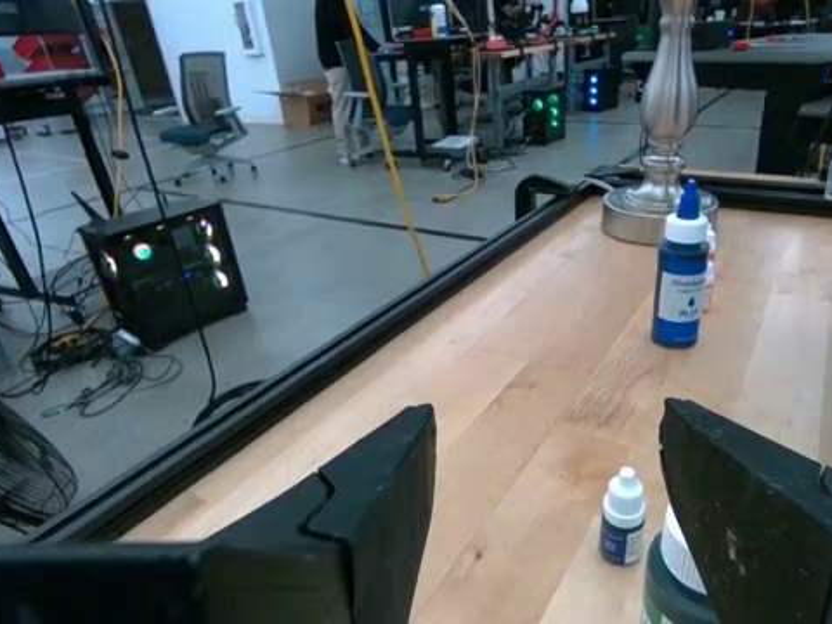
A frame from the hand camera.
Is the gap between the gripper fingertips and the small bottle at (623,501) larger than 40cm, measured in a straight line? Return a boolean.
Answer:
false
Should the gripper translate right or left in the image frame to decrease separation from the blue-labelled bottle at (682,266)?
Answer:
right
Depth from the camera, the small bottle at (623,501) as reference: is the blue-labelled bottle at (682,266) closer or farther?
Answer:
farther
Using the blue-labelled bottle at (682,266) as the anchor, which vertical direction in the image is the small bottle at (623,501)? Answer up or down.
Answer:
down
